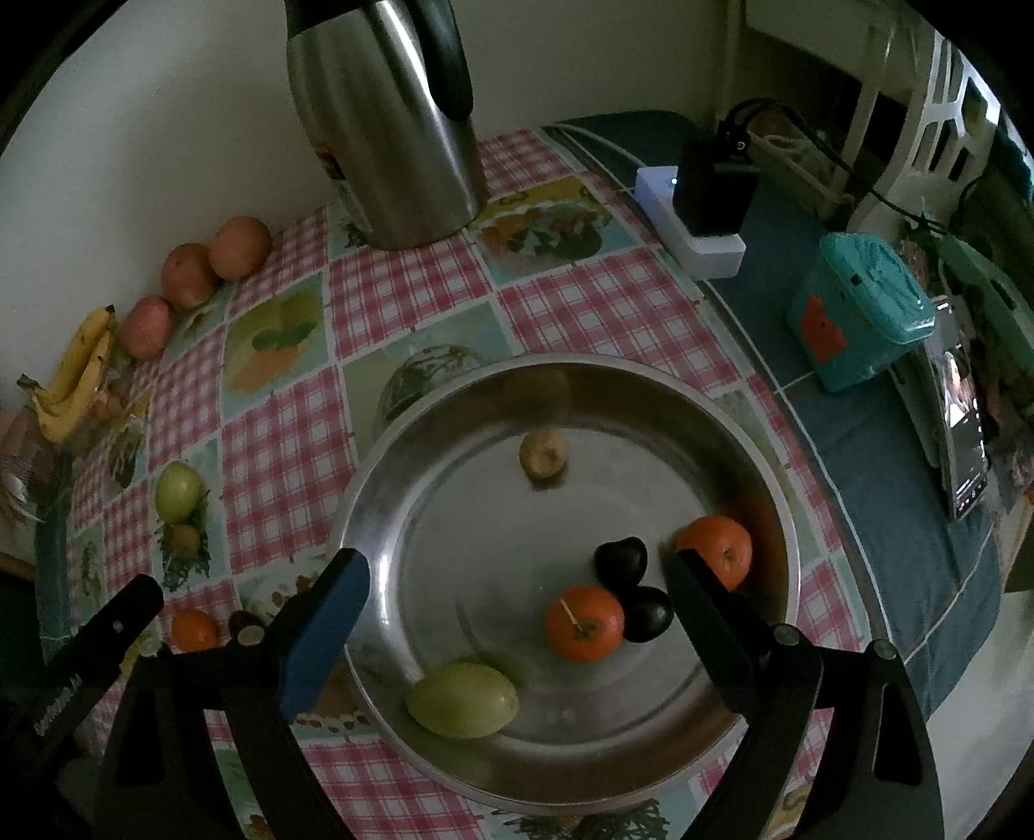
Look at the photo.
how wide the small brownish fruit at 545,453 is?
The small brownish fruit at 545,453 is roughly 2.5 cm across.

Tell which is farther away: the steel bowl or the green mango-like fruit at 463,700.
As for the steel bowl and the green mango-like fruit at 463,700, the farther away is the steel bowl.

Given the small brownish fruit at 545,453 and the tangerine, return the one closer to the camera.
Of the tangerine and the small brownish fruit at 545,453, the one nearer the lens is the tangerine.

